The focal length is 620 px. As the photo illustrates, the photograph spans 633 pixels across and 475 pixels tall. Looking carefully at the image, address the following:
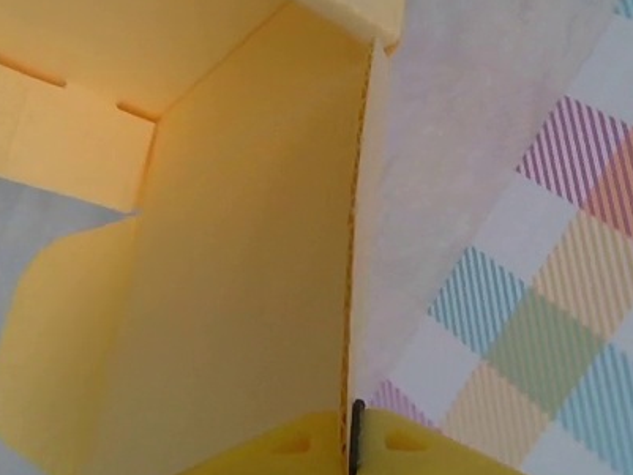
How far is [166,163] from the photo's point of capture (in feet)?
0.79

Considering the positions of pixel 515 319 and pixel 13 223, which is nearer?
pixel 13 223

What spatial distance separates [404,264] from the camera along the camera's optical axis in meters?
0.59

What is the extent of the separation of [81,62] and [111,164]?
0.149ft

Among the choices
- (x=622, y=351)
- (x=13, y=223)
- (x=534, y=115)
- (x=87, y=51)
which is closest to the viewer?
(x=87, y=51)

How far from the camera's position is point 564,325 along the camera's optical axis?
0.57 m

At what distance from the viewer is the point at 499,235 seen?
62.1 centimetres

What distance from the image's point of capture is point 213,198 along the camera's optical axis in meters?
0.19

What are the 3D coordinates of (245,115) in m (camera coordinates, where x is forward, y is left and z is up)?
(0.182, 0.021, 0.036)

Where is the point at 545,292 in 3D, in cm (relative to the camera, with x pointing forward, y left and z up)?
(58.3, -21.8, -5.2)

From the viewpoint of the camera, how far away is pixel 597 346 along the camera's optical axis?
1.793 ft

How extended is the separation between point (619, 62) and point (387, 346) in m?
0.36

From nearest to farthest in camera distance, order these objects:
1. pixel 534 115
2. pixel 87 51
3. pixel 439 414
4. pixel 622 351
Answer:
pixel 87 51 < pixel 622 351 < pixel 534 115 < pixel 439 414

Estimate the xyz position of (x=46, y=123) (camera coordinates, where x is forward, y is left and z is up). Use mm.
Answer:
(237, 103, 43)

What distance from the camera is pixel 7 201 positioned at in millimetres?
326

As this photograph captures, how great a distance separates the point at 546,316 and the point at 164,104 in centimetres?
45.2

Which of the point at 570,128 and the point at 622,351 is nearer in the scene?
the point at 622,351

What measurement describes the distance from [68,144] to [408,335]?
0.48 m

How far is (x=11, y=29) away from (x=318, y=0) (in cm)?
14.1

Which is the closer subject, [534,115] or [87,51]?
[87,51]

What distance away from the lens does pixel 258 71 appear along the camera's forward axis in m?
0.18

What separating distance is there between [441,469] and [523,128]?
561mm

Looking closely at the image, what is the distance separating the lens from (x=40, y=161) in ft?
0.78
